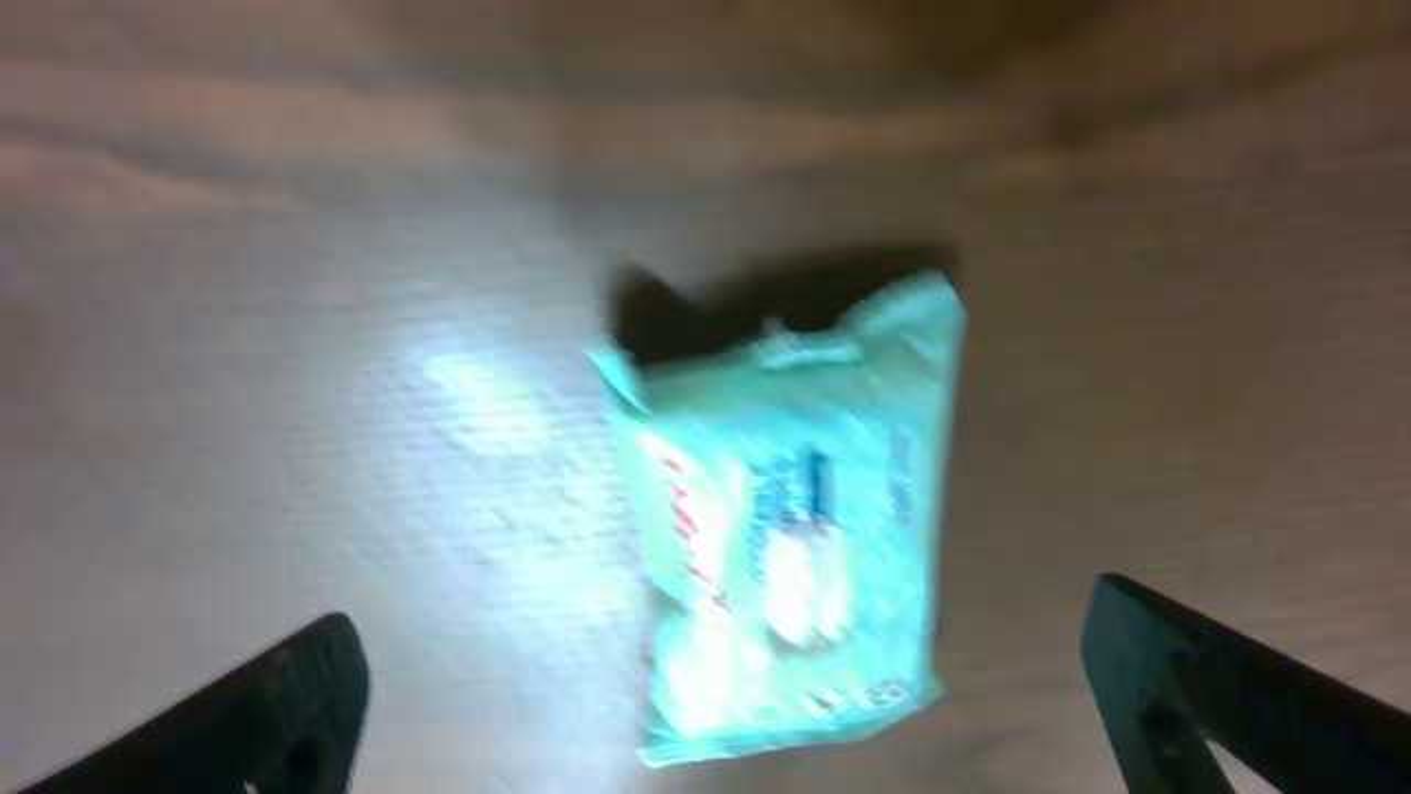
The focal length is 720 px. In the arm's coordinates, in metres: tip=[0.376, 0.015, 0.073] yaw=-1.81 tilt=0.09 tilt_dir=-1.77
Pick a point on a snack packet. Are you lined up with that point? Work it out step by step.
Snack packet: at (781, 437)
Where the gripper would land: (673, 452)
Gap right in the image ~ 0.022 m
Gap up in the image ~ 0.003 m
Image right, in the arm's axes = (cos(yaw), sin(yaw)) = (cos(-1.81), sin(-1.81)) = (-0.237, -0.972)
Image up, in the arm's axes = (-sin(yaw), cos(yaw)) = (0.972, -0.237)
Move = gap right * image right + gap up * image up = 0.022 * (-0.237, -0.972) + 0.003 * (0.972, -0.237) = (-0.002, -0.022) m
Goal = tip + move = (0.376, 0.015) + (-0.002, -0.022) = (0.374, -0.007) m
Distance to move = sqrt((-0.002)**2 + (-0.022)**2) = 0.022 m
Lined up (within 0.02 m)? 0.022 >= 0.02, so no
